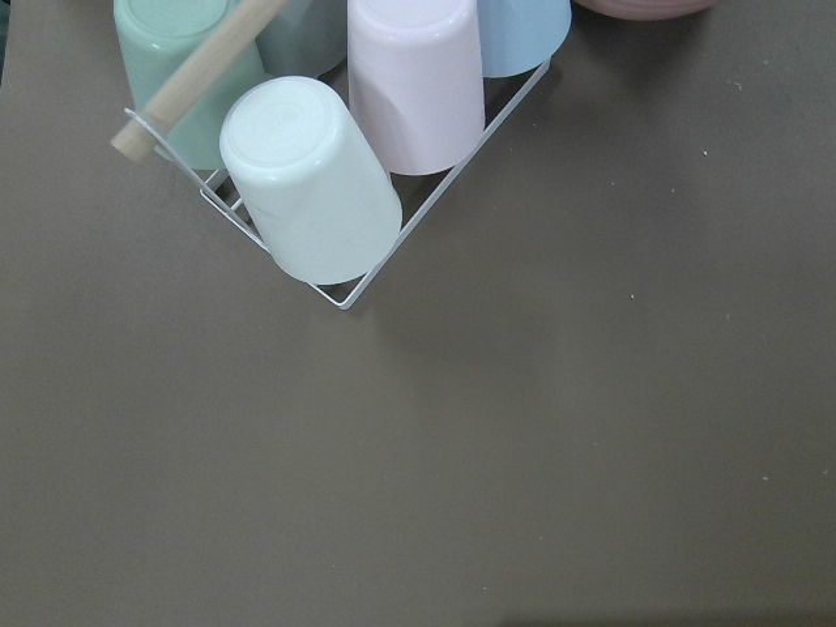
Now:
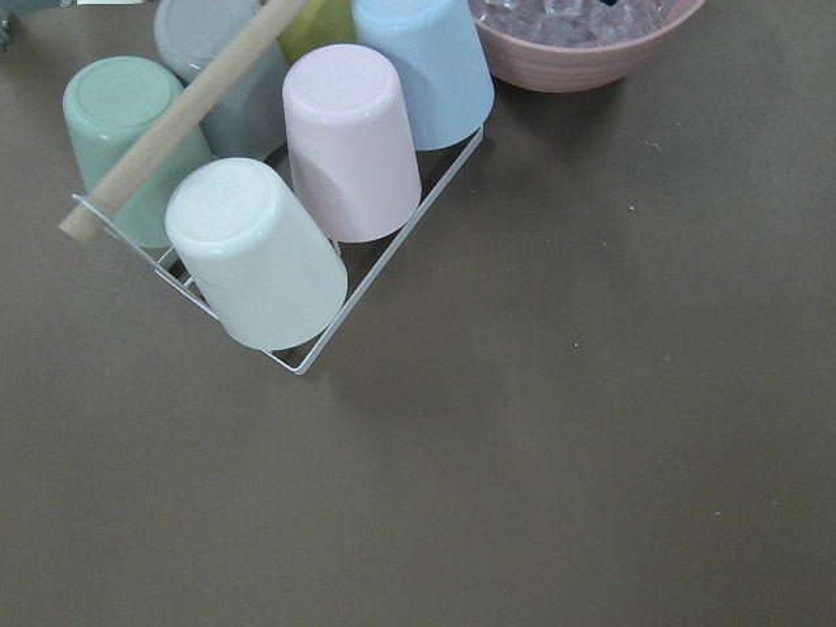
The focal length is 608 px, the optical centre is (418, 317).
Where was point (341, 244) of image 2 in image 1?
[394, 175]
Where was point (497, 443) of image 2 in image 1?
[541, 391]
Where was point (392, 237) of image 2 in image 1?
[449, 170]
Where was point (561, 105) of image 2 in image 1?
[637, 34]
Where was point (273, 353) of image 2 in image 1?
[319, 286]
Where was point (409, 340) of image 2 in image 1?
[458, 280]
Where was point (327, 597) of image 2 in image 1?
[362, 529]
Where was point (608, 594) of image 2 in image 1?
[643, 549]
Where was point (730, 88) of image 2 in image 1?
[827, 24]
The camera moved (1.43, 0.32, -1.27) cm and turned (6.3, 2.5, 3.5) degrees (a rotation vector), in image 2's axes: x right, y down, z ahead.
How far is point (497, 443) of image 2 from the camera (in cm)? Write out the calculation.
In image 1: (541, 391)
Lens distortion: small
Corrected for the turn = (541, 391) rotated by (-6.3, -2.5, -3.5) degrees = (522, 452)
Parallax in x = 522 − 497 = 25 px
Pixels from centre = 522 − 418 = 104 px
Depth = (focal length × move right − pixels from centre × move ahead) ÷ parallax = (608 × 1.43 − 104 × (-1.27)) ÷ 25 = (869.44 − (-132.08)) ÷ 25 = 1001.52 ÷ 25 = 40.1 cm
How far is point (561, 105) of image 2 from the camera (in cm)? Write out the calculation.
In image 1: (637, 34)
Lens distortion: small
Corrected for the turn = (637, 34) rotated by (-6.3, -2.5, -3.5) degrees = (584, 104)
Parallax in x = 584 − 561 = 23 px
Pixels from centre = 584 − 418 = 166 px
Depth = (focal length × move right − pixels from centre × move ahead) ÷ parallax = (608 × 1.43 − 166 × (-1.27)) ÷ 23 = (869.44 − (-210.82)) ÷ 23 = 1080.26 ÷ 23 = 47.0 cm
